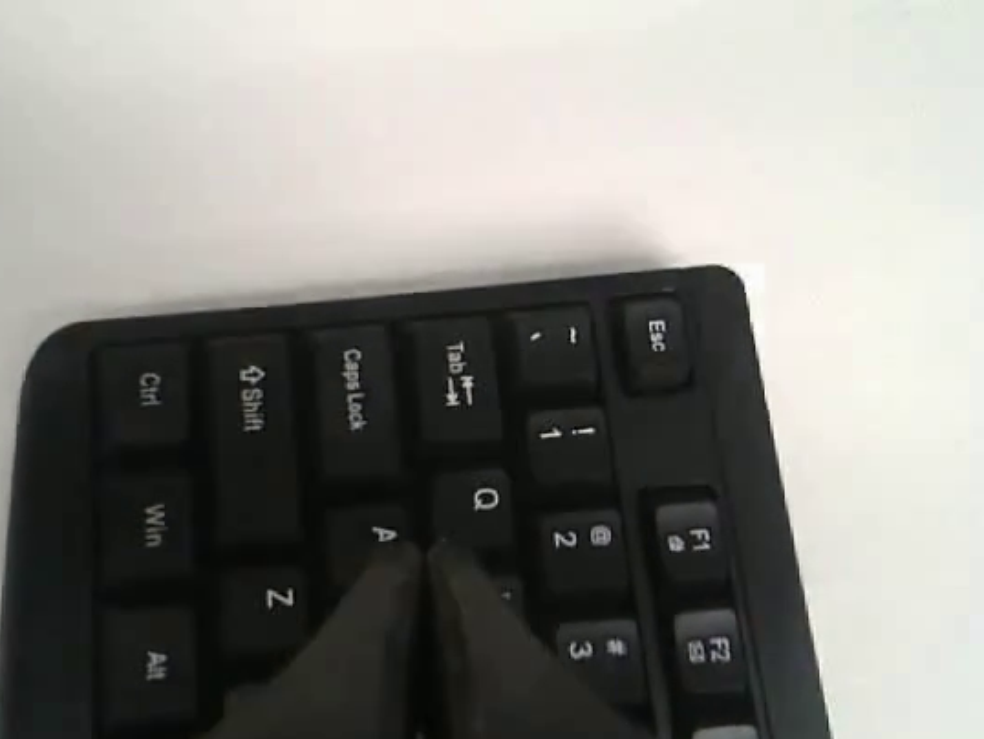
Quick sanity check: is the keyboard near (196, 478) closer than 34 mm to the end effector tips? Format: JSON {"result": false}
